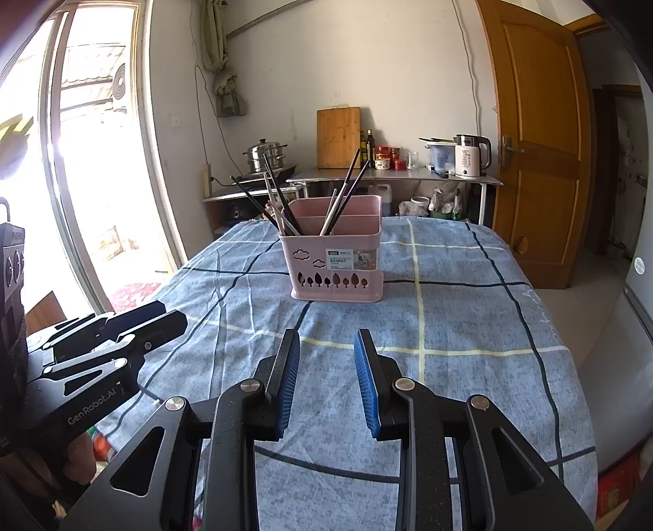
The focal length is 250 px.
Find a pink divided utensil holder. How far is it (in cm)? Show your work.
Pixel: (338, 268)
Opposite edges: (283, 250), (378, 248)
Size in the image = √((378 − 283)² + (250 − 248)²) = 95 px
Actual size ≈ 13.9 cm
Distance = focal length × actual size ÷ size in the image = 250 × 13.9 ÷ 95 = 36.6 cm
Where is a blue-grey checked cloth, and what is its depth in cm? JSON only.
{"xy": [459, 316], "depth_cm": 31.6}
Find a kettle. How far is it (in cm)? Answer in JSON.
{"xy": [468, 144], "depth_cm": 101.2}
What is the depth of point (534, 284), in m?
1.332
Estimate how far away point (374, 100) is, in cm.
137.7
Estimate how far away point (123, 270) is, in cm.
246.2
